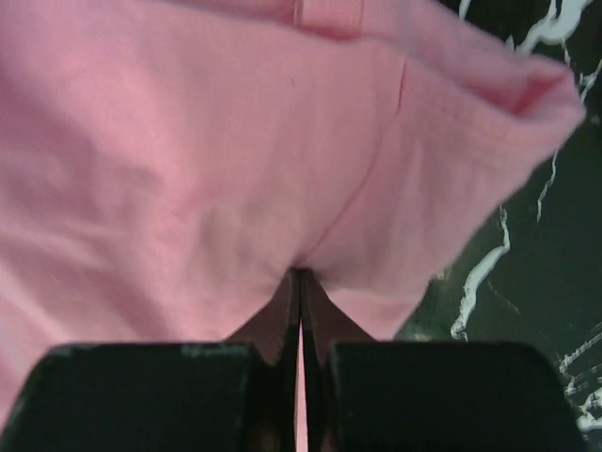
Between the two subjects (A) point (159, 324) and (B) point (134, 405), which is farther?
(A) point (159, 324)

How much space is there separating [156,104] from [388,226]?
0.084 m

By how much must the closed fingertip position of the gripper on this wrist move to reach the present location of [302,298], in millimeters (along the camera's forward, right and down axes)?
(-38, 1, 1)

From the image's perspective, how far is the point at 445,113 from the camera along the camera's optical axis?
0.357 ft

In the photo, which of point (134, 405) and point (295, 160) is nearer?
point (134, 405)

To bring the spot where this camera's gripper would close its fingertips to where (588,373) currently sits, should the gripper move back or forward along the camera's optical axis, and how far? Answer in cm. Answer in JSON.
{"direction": "forward", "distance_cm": 2.8}

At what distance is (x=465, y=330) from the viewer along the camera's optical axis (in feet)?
0.548

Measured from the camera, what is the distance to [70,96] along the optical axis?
10.7 centimetres

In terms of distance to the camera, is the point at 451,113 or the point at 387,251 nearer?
the point at 451,113

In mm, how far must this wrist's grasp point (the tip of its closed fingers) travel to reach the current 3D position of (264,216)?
35

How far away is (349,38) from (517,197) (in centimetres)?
8.5

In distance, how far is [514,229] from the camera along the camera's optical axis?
141 mm

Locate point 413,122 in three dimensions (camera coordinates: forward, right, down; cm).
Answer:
(11.3, 3.3, -3.3)

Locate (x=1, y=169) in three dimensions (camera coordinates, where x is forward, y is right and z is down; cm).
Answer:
(11.2, -9.3, -1.9)

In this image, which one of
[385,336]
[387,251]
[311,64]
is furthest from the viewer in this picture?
[385,336]

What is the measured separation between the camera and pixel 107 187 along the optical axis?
12.0 cm

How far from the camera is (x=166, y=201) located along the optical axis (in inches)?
4.84

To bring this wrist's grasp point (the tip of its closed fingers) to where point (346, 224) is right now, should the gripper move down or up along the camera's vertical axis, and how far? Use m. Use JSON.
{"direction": "up", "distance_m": 0.021}

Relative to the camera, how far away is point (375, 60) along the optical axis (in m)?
0.103

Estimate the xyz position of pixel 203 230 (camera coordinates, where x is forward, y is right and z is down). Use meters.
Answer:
(0.128, -0.035, 0.000)

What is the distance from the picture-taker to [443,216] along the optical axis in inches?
4.93

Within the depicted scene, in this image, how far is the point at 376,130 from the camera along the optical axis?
11.5cm

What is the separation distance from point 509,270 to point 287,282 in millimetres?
93

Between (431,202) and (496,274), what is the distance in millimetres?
54

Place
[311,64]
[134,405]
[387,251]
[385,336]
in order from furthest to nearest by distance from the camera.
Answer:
[385,336]
[387,251]
[311,64]
[134,405]

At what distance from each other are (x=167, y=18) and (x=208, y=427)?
10.4 cm

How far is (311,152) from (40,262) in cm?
10.0
